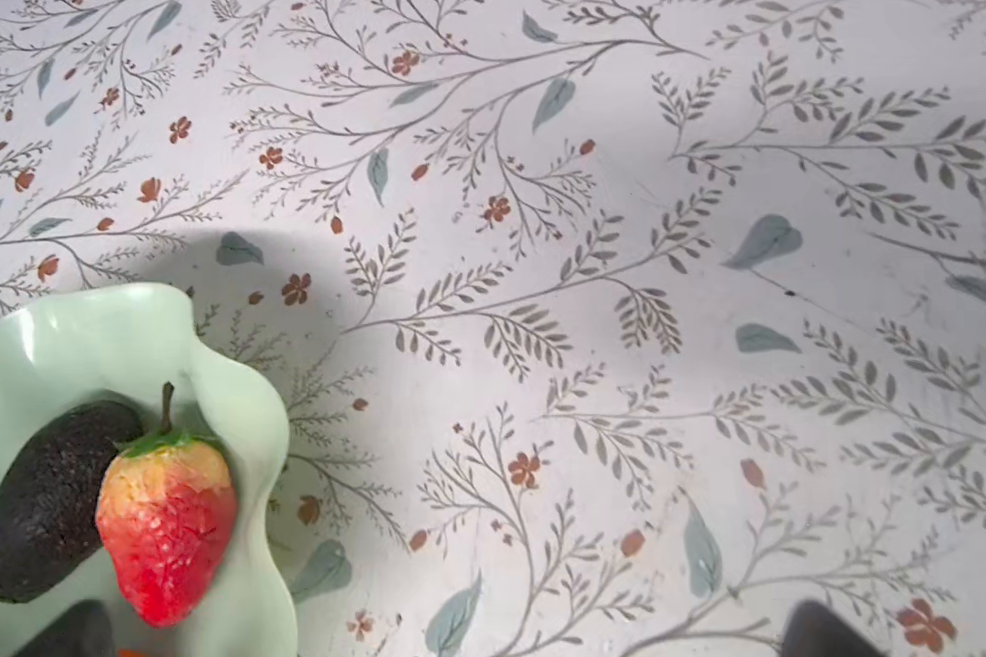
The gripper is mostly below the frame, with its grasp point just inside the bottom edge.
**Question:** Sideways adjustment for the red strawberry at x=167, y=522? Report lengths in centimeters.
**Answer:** 10.6 cm to the left, more or less.

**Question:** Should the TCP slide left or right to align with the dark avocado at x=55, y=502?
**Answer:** My answer: left.

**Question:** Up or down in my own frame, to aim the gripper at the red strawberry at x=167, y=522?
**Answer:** It's down in the gripper's frame.

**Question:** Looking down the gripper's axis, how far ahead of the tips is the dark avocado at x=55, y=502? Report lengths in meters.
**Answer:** About 0.146 m along the axis.

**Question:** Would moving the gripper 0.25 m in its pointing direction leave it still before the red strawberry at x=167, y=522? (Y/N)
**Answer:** N

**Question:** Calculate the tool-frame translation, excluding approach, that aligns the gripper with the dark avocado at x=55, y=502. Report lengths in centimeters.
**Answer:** Shift 16.0 cm to the left and 12.3 cm down.

